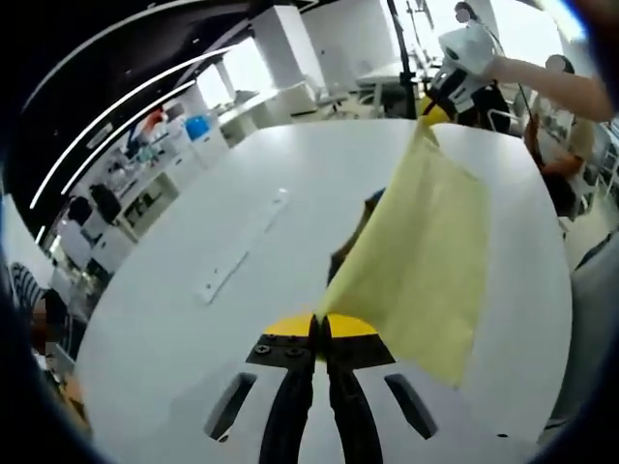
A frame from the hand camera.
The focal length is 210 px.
(1) Estimate how far from the lens the long narrow strip near 243,246 is. Measure in cm. Leave out the unit.
Solution: 37.5
(2) camera to point 332,340 distance pls
Measure in cm. Leave out the unit.
Solution: 7.9
(3) Tell me how far into the scene the white table near 193,319 sits, measured from the camera. Measure in cm. Leave out the unit.
Solution: 28.6
(4) What depth does the camera see point 415,350 at? Measure in cm. Leave out the unit.
Solution: 16.8
